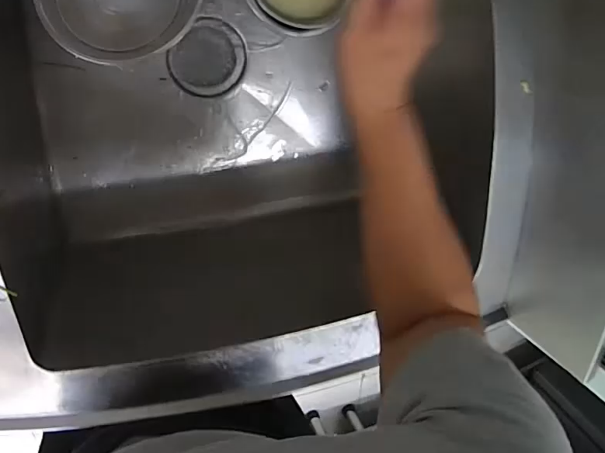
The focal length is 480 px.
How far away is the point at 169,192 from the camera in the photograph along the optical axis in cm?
68.9

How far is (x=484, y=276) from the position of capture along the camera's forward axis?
56.8cm

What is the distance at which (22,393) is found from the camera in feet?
1.351

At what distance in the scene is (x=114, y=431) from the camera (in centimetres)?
41.3

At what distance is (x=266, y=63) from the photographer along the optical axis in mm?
671

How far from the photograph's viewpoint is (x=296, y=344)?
0.501 meters

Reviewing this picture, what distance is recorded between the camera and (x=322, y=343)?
1.687 feet
